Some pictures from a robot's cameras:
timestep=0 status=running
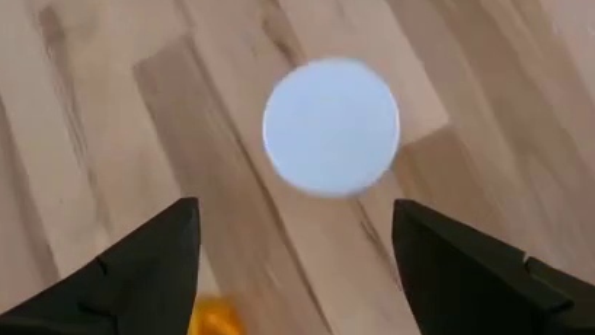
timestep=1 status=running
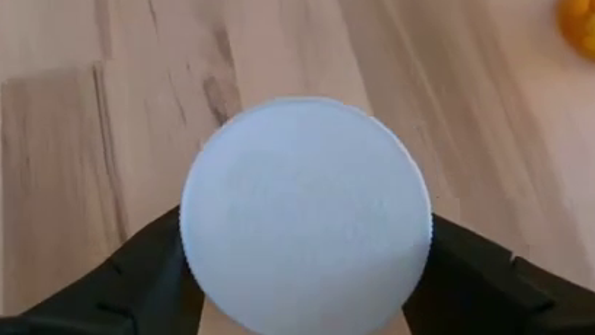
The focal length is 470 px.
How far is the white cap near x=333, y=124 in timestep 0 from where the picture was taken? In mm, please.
The depth is 153 millimeters.
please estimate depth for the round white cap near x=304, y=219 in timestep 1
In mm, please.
About 80 millimeters.
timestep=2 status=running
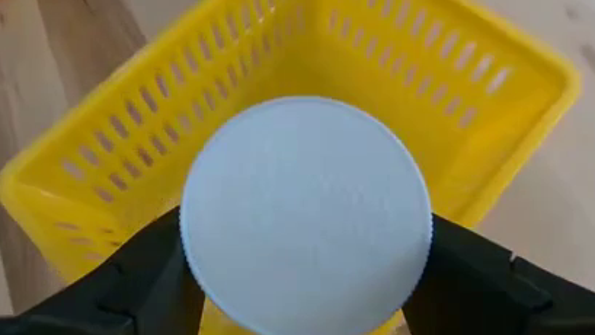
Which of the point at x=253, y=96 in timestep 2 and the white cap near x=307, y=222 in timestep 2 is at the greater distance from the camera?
That's the point at x=253, y=96 in timestep 2.
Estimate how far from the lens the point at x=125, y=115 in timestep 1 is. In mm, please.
That's 163 millimeters.
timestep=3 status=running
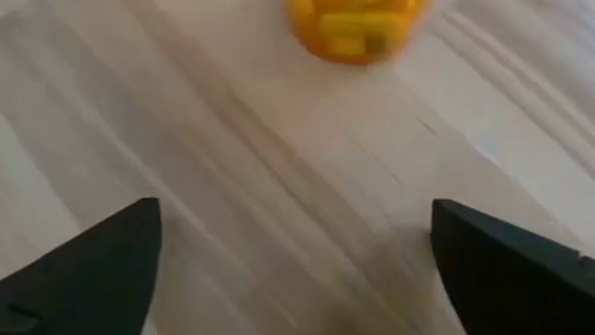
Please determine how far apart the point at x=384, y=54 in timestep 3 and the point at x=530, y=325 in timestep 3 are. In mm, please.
The distance is about 74 millimeters.
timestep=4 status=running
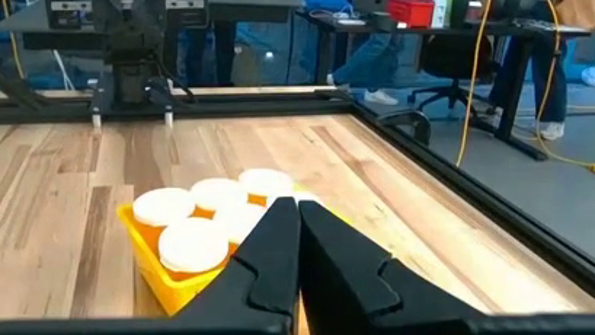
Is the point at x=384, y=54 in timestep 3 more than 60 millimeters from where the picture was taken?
yes
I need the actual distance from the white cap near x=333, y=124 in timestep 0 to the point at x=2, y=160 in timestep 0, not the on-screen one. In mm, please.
219 millimeters or so.
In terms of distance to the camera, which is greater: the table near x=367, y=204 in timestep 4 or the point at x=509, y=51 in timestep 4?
the point at x=509, y=51 in timestep 4
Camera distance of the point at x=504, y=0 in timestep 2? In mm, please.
Its depth is about 230 millimeters.
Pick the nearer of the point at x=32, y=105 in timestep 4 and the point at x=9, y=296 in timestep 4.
It looks like the point at x=9, y=296 in timestep 4 is nearer.
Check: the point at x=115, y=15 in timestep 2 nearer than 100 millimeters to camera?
no
